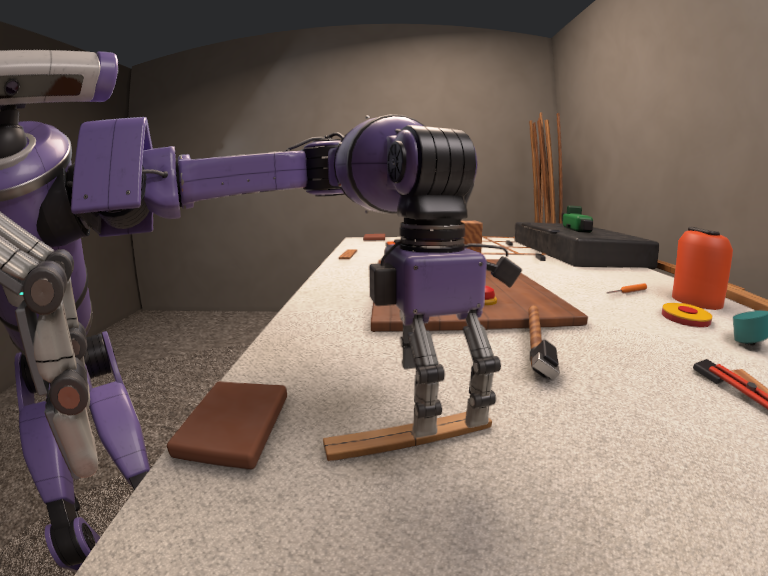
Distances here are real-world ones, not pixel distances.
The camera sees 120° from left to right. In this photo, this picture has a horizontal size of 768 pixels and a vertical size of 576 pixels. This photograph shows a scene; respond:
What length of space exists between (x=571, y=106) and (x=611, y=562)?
3.22 metres

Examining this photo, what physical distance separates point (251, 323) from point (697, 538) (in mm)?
3139

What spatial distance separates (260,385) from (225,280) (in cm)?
306.0

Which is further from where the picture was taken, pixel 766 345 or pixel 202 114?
pixel 202 114

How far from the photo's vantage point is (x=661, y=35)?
1.29 meters

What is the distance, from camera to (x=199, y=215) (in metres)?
3.08

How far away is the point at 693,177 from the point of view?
52.53 inches

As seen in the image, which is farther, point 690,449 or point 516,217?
point 516,217

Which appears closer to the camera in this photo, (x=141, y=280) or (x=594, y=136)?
(x=594, y=136)

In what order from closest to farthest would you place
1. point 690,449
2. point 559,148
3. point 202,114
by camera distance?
point 690,449 < point 559,148 < point 202,114

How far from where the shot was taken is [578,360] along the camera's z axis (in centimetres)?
57.3

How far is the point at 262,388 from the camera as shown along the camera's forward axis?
47.1 centimetres

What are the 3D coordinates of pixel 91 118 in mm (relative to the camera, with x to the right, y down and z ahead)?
(-2639, -1529, 2328)

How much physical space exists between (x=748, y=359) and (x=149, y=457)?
6.688 feet

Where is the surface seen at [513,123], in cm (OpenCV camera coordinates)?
(113.1, -143.7, 286.0)

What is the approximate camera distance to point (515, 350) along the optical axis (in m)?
0.63

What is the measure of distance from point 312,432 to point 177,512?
189 millimetres

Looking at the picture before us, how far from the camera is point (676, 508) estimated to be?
232 millimetres

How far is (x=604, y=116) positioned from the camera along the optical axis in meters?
2.09

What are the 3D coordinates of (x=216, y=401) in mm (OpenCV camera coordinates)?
(-219, 148, 431)

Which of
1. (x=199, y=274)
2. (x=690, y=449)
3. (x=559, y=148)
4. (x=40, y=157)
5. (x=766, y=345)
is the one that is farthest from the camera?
(x=199, y=274)

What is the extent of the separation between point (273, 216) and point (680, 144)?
3.05 meters

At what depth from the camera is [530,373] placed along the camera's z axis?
0.54 metres
